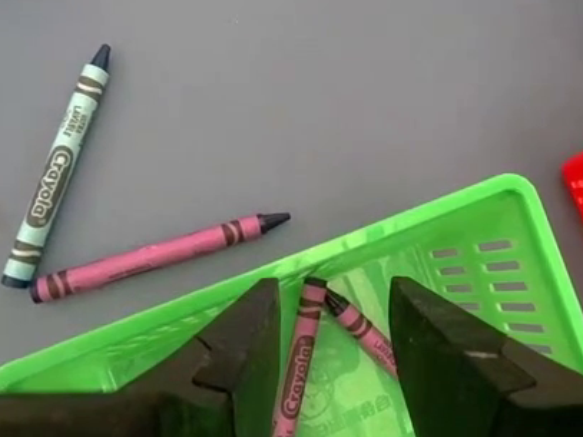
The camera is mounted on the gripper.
How far does the camera sit from the surface at (x=374, y=341)?
0.167 meters
Distance of the surface at (x=182, y=168) from the lens?
0.172 meters
Between the surface at (x=225, y=381) and the surface at (x=282, y=159), which is further from where the shot was taken?
the surface at (x=282, y=159)
